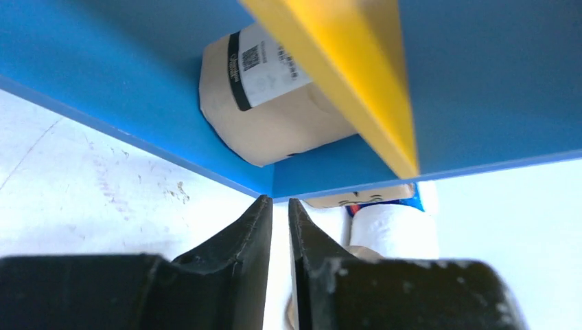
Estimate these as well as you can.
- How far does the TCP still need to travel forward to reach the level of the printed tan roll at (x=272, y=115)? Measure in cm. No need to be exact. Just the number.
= 7
